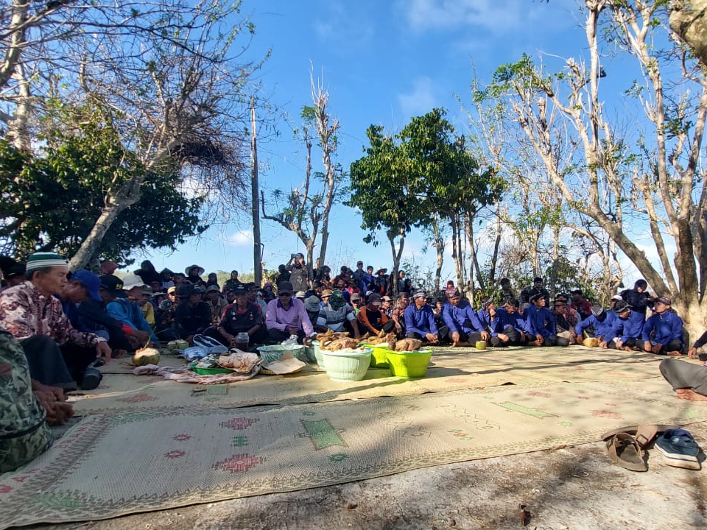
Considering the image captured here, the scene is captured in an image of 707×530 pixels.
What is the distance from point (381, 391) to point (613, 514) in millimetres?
2240

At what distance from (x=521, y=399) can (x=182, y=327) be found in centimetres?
555

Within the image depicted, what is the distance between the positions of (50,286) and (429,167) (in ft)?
28.9

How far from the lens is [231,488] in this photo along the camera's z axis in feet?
6.28

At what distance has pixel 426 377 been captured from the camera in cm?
446

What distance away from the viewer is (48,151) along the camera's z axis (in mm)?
9357

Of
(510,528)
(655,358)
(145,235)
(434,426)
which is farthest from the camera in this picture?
(145,235)

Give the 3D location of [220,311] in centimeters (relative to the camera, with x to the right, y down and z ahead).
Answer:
(-247, 88, 871)

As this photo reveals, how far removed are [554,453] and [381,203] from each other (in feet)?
32.7

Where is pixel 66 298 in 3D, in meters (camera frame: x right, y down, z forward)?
(-2.70, 0.32, 4.53)

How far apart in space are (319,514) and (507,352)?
587 cm

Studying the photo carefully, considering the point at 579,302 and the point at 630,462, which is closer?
the point at 630,462

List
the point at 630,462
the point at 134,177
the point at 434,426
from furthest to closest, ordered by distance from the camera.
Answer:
1. the point at 134,177
2. the point at 434,426
3. the point at 630,462

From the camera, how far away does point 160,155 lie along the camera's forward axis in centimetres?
867

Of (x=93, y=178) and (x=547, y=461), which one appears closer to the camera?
(x=547, y=461)

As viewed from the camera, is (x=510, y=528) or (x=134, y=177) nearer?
(x=510, y=528)

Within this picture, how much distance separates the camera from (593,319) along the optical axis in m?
8.86

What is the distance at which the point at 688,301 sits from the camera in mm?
6612

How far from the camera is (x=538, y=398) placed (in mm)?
3387

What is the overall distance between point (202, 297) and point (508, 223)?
7491mm

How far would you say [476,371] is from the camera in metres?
4.80

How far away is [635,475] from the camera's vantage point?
1.96m

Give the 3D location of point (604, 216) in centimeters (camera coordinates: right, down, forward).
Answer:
(430, -84, 722)
